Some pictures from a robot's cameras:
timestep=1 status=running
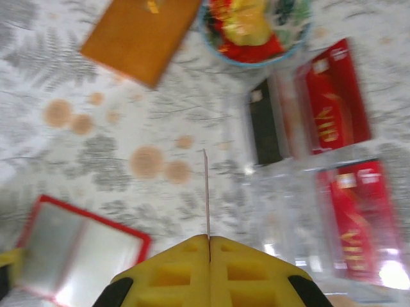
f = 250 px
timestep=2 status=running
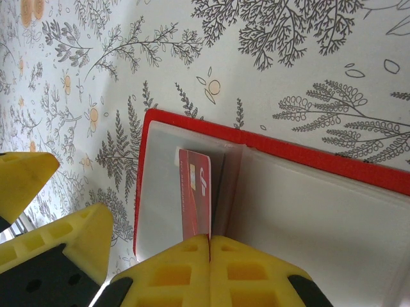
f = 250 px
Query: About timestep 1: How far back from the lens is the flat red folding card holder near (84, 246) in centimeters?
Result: ~29.2 cm.
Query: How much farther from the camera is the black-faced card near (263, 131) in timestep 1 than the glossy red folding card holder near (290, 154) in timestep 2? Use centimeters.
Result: 14.3 cm.
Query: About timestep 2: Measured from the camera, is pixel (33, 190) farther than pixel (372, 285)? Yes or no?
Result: Yes.
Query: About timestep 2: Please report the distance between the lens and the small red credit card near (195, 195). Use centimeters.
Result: ~11.6 cm.
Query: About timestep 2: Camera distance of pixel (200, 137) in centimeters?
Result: ~12.8 cm.
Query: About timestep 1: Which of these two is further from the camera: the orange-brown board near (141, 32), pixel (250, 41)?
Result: The orange-brown board near (141, 32).
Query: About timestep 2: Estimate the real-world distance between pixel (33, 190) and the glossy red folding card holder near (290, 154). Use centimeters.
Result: ~20.7 cm.
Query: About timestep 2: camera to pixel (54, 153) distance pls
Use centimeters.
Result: ~27.0 cm.
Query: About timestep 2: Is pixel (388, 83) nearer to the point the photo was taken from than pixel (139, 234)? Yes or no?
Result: Yes.
